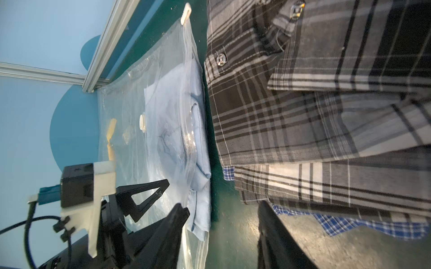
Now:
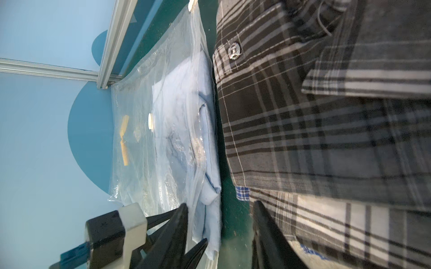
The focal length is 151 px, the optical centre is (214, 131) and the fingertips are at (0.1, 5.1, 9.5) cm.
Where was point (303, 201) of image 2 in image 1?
[272, 169]
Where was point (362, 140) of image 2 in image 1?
[304, 119]
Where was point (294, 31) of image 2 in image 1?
[262, 47]
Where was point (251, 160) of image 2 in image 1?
[235, 143]
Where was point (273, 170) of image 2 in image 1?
[251, 149]
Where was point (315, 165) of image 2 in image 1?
[278, 140]
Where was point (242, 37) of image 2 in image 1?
[227, 50]
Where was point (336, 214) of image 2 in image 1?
[293, 174]
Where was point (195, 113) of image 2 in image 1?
[187, 111]
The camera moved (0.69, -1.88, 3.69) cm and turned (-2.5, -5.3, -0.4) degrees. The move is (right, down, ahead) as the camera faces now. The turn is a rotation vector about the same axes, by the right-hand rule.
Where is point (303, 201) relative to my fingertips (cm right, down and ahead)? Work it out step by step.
Same point in image 1: (272, 169)
Lens distortion: small
Corrected for the turn = (272, 169) rotated by (2.5, 5.3, 0.4) degrees = (288, 164)
Disparity in y = 164 - 201 = -37 px
Pixels from centre = 164 - 131 = 33 px
Depth = (focal length × move down - pixels from centre × move ahead) / disparity = (151 × (-1.88) - 33 × 3.69) / (-37) = (-283.88 - 121.77) / (-37) = -405.65 / (-37) = 11.0 cm
Right of the camera ≈ 6.5 cm
Down from the camera ≈ 4.8 cm
Offset = (right, down, depth) - fingertips = (6.5, 4.8, 11.0) - (0.1, 5.1, 9.5) = (6.4, -0.3, 1.5) cm
Between the fingers? no
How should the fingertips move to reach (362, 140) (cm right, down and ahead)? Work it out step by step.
Same point in image 1: (304, 119)
Lens distortion: small
Corrected for the turn = (304, 119) rotated by (2.5, 5.3, 0.4) degrees = (325, 112)
Disparity in x = 325 - 362 = -37 px
Pixels from centre = 325 - 214 = 111 px
Depth = (focal length × move right - pixels from centre × move ahead) / disparity = (151 × 0.69 - 111 × 3.69) / (-37) = (104.19 - 409.59) / (-37) = -305.4 / (-37) = 8.3 cm
Right of the camera = (x - centre x) × depth / focal length = (362 - 214) × 8.3 / 151 = 8.1 cm
Down from the camera = (y - centre y) × depth / focal length = (140 - 131) × 8.3 / 151 = 0.5 cm
Offset = (right, down, depth) - fingertips = (8.1, 0.5, 8.3) - (0.1, 5.1, 9.5) = (8.0, -4.6, -1.2) cm
Between the fingers? no
